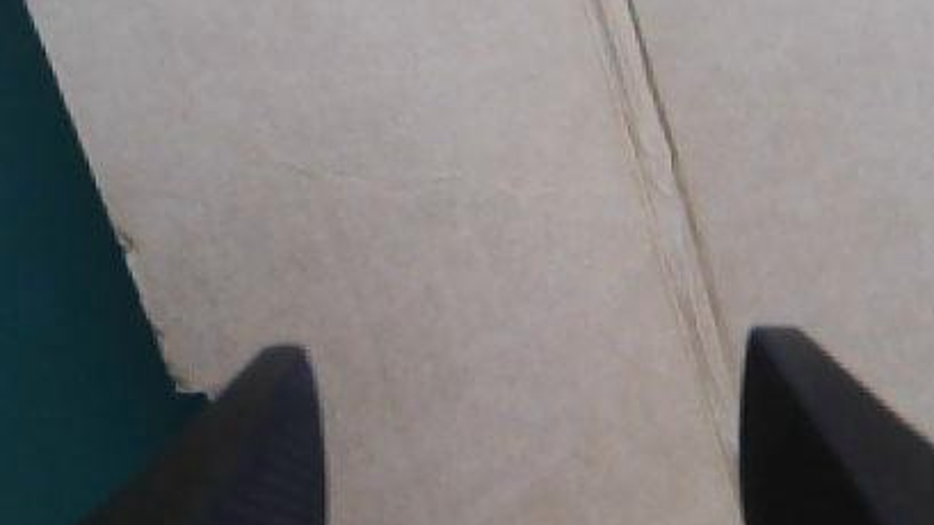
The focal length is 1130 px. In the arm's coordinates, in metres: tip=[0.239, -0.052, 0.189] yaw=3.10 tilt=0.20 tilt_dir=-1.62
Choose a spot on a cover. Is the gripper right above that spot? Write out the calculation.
Cover: at (302, 67)
Going straight down, the gripper lands at: (526, 189)
Gap right in the picture ≈ -0.043 m
Gap up in the picture ≈ 0.026 m
Picture right, in the arm's axes = (cos(yaw), sin(yaw)) = (cos(3.10), sin(3.10)) = (-0.999, 0.042)
Picture up, in the arm's axes = (-sin(yaw), cos(yaw)) = (-0.042, -0.999)
Move = gap right · picture right + gap up · picture up = -0.043 · (-0.999, 0.042) + 0.026 · (-0.042, -0.999) = (0.042, -0.028) m
Goal = tip + move = (0.239, -0.052) + (0.042, -0.028) = (0.281, -0.080) m
Length of the move = √(0.042² + (-0.028)²) = 0.050 m
Lined up (within 0.02 m)? 0.050 ≥ 0.02, so no
